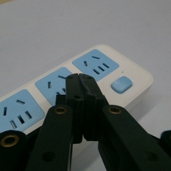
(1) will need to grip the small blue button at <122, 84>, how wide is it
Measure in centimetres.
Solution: 1.2 cm
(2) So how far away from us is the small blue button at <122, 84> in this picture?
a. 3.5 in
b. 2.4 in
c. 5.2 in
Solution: c
